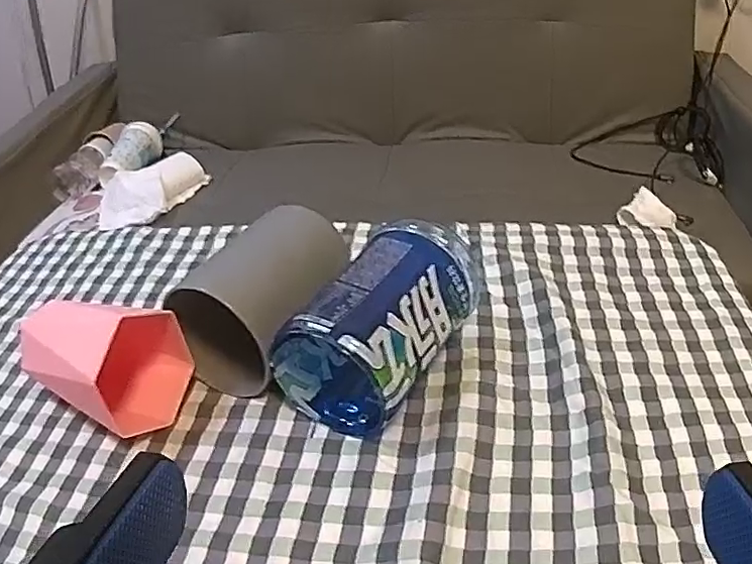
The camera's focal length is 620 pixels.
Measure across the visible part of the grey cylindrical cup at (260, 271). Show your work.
Actual size ~ 11.2 cm
Edge pixels: (195, 375), (301, 207)
Size in the image = sqrt((301 - 195)**2 + (375 - 207)**2) = 199 px
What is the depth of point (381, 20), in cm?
105.5
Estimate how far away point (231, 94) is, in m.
1.108
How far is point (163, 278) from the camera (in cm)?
41.1
